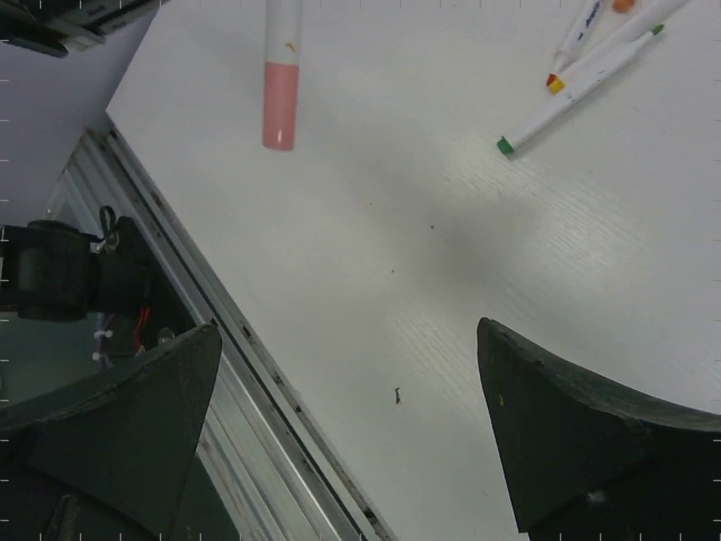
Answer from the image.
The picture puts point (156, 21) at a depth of 57.0 cm.
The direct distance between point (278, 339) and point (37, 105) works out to 48.9 cm.
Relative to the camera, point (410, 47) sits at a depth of 35.5 cm.
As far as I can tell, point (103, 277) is 43.8 cm from the camera.
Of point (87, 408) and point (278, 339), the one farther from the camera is point (278, 339).
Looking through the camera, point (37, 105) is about 57.7 cm away.
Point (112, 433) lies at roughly 8.5 cm from the camera.
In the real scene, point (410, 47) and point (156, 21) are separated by 40.2 cm, point to point.
